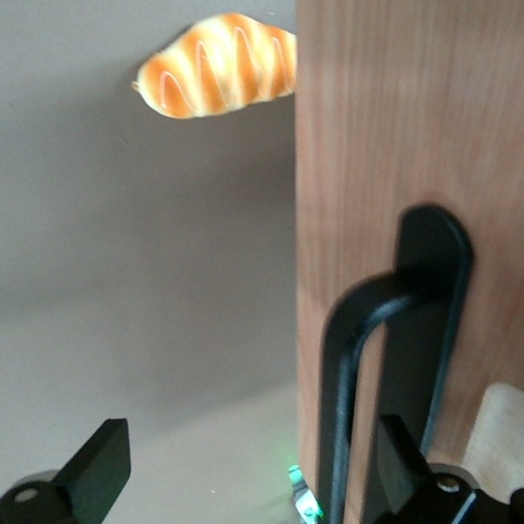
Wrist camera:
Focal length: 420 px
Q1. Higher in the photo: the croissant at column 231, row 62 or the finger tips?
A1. the croissant at column 231, row 62

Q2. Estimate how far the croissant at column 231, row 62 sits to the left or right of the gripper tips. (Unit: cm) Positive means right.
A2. -2.2

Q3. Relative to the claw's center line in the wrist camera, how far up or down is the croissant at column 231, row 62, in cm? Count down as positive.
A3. -16.9

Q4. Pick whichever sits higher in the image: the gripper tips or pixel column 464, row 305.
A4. pixel column 464, row 305

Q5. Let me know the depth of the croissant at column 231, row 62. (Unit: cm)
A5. 28.7

